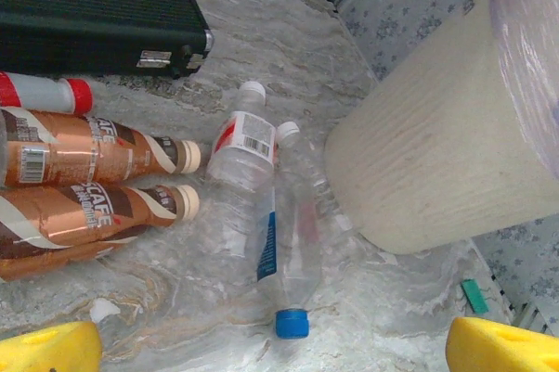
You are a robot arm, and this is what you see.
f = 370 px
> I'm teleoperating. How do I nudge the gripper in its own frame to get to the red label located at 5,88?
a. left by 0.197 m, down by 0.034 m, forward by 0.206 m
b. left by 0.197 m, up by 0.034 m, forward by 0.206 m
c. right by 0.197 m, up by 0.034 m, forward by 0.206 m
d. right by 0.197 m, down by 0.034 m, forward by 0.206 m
b
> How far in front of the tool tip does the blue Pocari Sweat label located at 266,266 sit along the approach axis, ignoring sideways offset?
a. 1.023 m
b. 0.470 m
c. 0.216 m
c
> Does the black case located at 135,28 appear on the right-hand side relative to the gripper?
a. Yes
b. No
b
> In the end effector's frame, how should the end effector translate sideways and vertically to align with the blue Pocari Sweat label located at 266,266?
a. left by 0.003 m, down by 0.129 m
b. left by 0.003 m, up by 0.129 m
a
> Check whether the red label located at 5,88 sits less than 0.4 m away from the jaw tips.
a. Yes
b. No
a
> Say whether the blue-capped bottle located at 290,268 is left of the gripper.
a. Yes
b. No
b
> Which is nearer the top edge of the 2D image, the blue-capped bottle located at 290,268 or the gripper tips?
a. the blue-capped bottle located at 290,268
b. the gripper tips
a
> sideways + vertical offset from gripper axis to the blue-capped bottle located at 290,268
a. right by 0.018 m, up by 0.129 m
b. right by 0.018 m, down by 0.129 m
b
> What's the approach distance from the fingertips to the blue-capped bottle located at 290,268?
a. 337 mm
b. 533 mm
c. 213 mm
c
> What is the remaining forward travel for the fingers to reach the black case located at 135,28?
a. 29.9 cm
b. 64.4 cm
a
